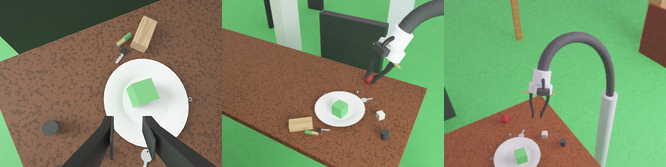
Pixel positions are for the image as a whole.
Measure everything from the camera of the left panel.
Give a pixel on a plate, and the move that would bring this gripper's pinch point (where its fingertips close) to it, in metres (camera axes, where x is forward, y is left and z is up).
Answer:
(160,109), offset (0.219, -0.106, -0.027)

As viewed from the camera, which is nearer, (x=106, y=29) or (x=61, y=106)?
(x=61, y=106)

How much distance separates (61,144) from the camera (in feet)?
0.974

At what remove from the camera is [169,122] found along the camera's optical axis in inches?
13.16

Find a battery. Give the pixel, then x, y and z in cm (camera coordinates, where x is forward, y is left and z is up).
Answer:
[124, 39], at (37.1, -3.5, 11.6)

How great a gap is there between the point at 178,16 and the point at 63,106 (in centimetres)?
42.9

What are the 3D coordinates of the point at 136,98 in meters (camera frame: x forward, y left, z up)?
(0.294, -0.054, -0.031)

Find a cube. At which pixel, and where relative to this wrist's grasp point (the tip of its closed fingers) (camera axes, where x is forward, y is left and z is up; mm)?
(142,92), offset (172, -52, 17)

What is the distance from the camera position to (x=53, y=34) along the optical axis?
2.423 feet

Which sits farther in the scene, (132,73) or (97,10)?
(97,10)

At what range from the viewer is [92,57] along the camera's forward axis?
36.0 cm

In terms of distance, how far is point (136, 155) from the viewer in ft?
1.026

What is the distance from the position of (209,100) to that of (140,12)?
1.034 ft

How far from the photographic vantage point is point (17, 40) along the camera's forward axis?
65.0cm

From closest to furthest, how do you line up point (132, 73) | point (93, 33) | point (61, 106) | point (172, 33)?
1. point (61, 106)
2. point (132, 73)
3. point (93, 33)
4. point (172, 33)

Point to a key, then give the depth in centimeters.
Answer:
(145,156), 31.1 centimeters

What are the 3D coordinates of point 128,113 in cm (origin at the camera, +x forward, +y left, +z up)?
(33.1, -4.1, -7.2)

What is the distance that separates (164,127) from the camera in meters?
0.329

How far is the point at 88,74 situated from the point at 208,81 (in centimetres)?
33.1

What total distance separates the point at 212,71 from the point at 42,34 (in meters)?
0.730

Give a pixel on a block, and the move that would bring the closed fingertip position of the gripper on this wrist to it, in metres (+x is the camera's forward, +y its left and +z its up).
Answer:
[143, 34], offset (0.242, -0.071, 0.164)

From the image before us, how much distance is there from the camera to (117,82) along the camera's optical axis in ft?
1.115

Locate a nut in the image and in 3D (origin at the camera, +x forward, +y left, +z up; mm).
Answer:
[190,98], at (367, -208, -40)
